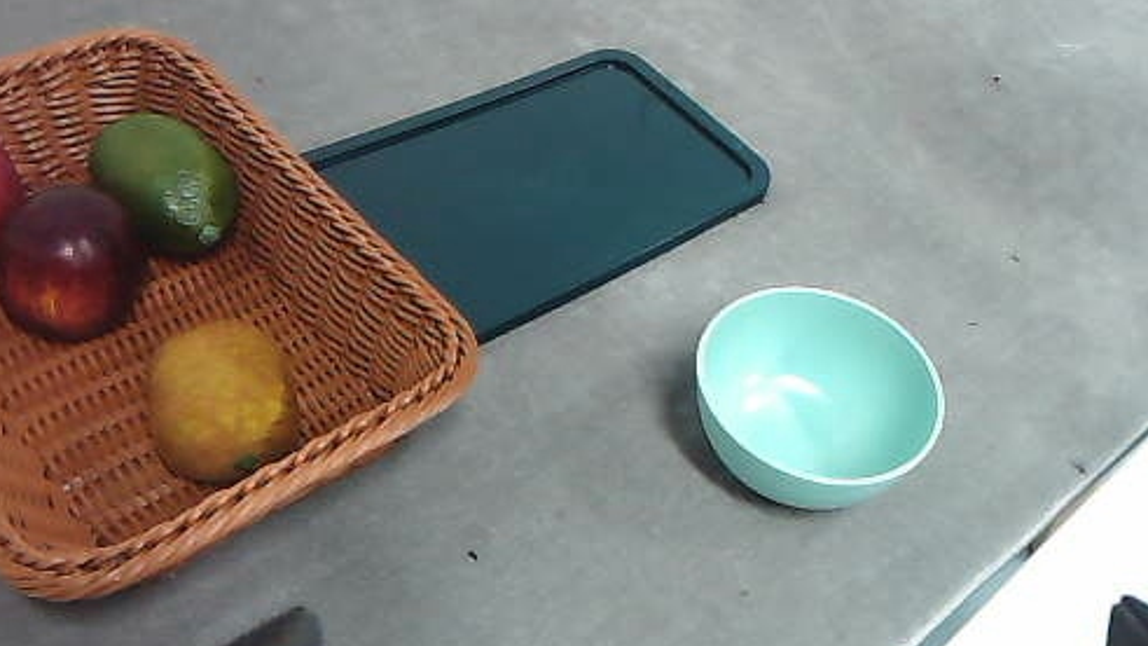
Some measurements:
A ruler laid along the green fruit seen at (153,162) would read about 2.8 inches.
Measured point to point, the wicker basket seen at (75,509) and the green fruit seen at (153,162) are 6.4 inches apart.
The wicker basket seen at (75,509) has a depth from the camera of 17.0 inches.
For the green fruit seen at (153,162), the width is 1.9 inches.
